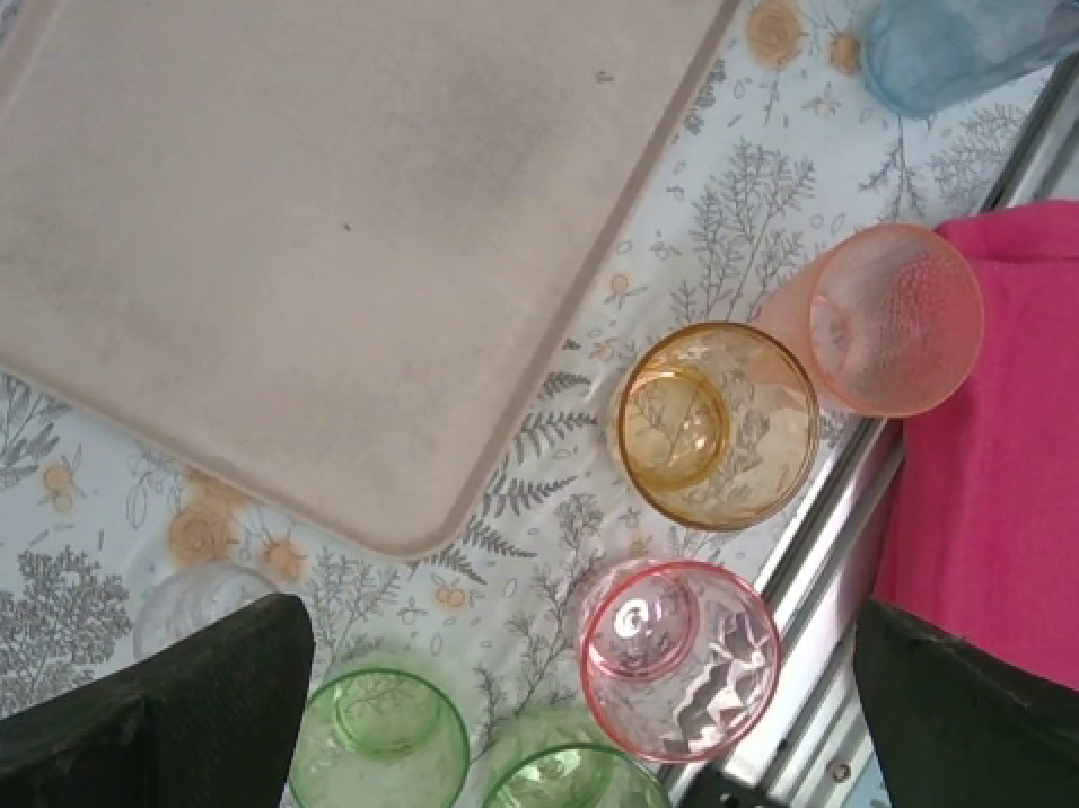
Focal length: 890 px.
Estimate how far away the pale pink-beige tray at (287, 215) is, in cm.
38.7
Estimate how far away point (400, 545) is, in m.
0.423
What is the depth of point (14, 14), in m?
0.382
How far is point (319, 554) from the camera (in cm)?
42.2
